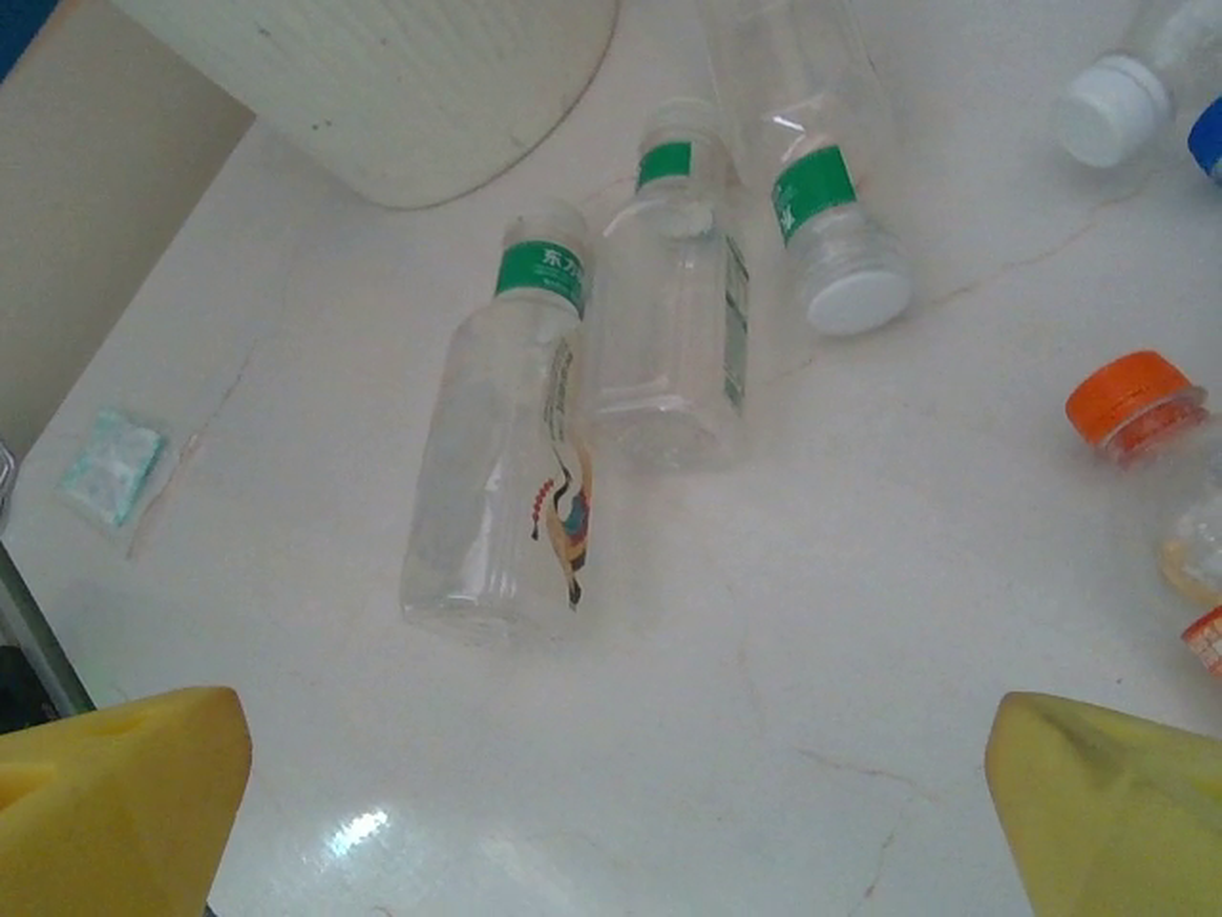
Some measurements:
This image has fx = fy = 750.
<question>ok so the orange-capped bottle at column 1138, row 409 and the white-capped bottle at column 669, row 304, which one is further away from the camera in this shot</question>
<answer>the white-capped bottle</answer>
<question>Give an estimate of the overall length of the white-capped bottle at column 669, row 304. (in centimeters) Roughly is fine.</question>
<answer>16 centimeters</answer>
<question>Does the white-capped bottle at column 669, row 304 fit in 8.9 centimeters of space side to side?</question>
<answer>yes</answer>
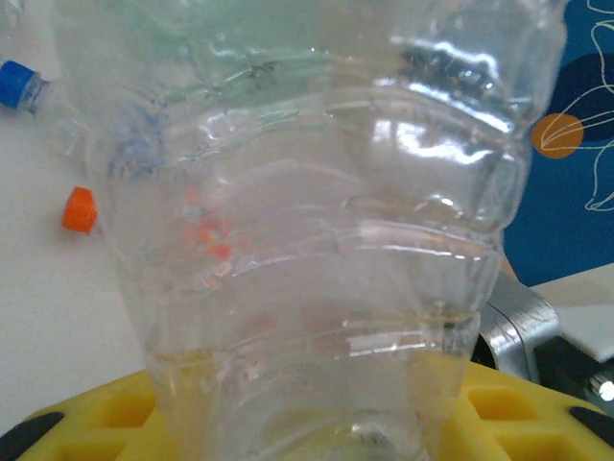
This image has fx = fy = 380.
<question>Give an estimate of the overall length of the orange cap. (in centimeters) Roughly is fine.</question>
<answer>3 centimeters</answer>
